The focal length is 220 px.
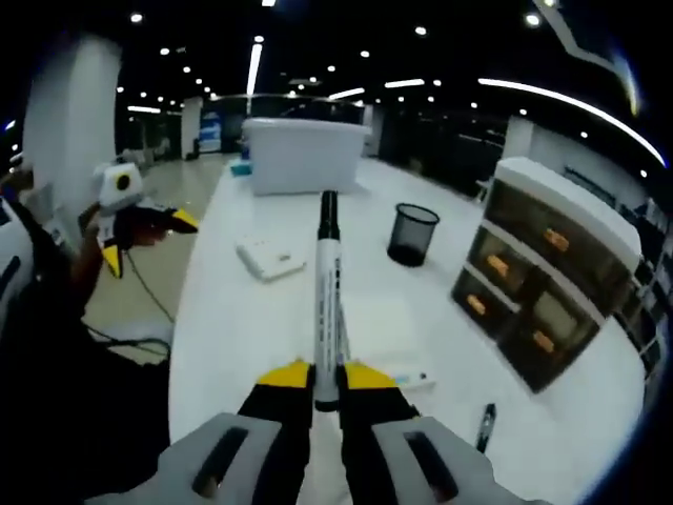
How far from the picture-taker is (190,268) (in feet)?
1.08

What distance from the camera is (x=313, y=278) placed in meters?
0.35

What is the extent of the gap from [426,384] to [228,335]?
0.23m

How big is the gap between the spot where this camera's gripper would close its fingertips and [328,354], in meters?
0.02

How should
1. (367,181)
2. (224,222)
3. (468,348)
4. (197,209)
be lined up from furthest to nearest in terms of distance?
(197,209)
(367,181)
(224,222)
(468,348)

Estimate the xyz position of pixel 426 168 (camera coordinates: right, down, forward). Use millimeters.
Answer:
(2333, -2221, 4737)

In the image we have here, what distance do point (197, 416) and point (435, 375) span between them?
0.25 m

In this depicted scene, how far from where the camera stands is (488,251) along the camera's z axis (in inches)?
9.57

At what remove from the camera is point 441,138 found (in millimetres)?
4169

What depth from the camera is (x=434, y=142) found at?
14.181 ft

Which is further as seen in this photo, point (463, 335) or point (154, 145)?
point (154, 145)

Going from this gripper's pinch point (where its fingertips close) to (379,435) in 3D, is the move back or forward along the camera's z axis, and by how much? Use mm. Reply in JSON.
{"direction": "back", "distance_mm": 78}

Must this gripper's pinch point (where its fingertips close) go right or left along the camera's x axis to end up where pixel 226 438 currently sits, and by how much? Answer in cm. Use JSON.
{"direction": "left", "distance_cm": 4.3}

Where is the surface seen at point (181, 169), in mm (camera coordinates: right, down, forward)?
(-3859, -2348, 4508)

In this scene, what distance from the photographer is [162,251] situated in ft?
6.03

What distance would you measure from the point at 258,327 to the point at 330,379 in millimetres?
173

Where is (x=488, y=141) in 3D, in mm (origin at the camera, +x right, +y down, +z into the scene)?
(3467, -2606, 3454)

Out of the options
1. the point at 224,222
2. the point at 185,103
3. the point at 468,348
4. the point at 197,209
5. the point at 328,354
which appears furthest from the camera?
the point at 185,103

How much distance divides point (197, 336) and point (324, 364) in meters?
0.20

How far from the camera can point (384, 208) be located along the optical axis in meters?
0.67

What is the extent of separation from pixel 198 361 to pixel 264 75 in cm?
660.3

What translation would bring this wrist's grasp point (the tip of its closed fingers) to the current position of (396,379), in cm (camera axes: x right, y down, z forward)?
(5.5, 6.3, 6.5)

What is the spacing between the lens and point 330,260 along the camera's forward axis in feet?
0.39

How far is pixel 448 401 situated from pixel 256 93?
689.8 centimetres

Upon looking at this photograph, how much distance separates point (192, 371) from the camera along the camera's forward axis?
7.28 inches

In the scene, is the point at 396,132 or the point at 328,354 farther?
the point at 396,132

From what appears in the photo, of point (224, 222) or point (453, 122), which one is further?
point (453, 122)
